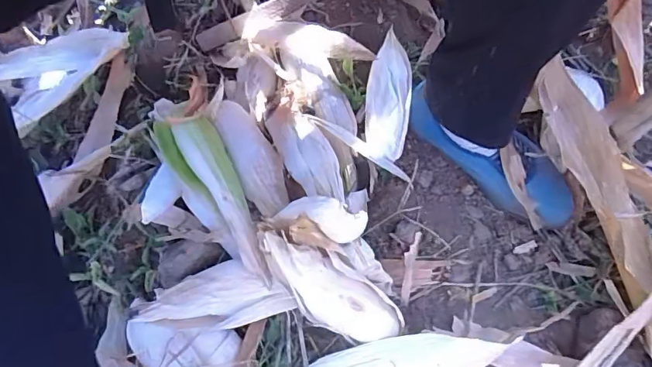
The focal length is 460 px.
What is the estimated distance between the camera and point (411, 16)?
2.190 feet

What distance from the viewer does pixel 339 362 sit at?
1.586 ft

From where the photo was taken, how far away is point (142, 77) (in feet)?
2.09

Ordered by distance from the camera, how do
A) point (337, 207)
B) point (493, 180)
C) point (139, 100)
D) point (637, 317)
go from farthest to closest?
point (139, 100)
point (493, 180)
point (637, 317)
point (337, 207)

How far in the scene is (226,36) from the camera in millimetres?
688

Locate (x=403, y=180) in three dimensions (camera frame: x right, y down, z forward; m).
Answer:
(0.096, -0.003, 0.568)

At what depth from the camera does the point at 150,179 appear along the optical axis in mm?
526

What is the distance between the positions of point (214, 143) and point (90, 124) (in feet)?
0.78

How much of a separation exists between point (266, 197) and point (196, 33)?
321mm

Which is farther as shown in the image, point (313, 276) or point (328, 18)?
point (328, 18)

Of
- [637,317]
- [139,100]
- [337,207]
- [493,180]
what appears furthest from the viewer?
[139,100]

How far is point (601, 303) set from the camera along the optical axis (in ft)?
1.75

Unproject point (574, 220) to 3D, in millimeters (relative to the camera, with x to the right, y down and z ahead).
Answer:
(313, 46, 580)

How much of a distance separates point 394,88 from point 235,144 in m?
0.22

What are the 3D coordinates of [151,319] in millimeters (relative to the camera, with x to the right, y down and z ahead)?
(-178, 139, 469)

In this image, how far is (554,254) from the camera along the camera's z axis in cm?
56.7

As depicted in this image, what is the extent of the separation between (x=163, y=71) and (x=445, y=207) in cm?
43.2

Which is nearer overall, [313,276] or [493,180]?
[313,276]

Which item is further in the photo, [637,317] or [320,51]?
[320,51]

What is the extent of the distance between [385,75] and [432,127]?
3.59 inches

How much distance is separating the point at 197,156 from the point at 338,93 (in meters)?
0.19

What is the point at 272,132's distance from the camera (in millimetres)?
550

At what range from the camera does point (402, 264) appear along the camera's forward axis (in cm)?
54.7
